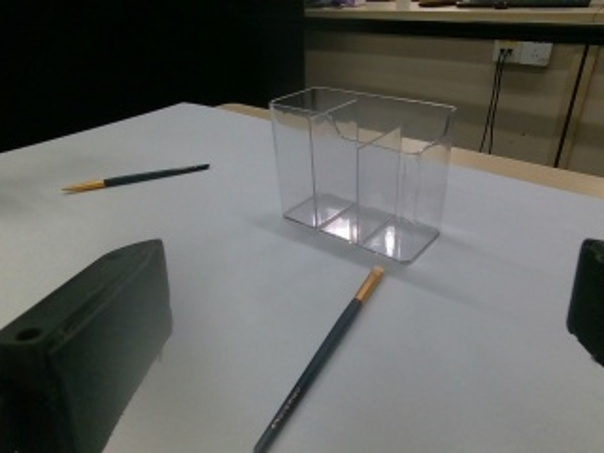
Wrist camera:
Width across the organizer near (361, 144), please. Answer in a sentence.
The organizer near (361, 144) is approximately 13.1 cm in width.
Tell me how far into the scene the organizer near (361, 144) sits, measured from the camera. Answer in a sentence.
The distance between the lens and the organizer near (361, 144) is 27.1 cm.
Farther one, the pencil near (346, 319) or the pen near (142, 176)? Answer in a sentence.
Of the pencil near (346, 319) and the pen near (142, 176), the one sitting further away is the pen.
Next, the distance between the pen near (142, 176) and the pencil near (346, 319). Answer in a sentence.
The distance separating the pen near (142, 176) and the pencil near (346, 319) is roughly 30.4 cm.
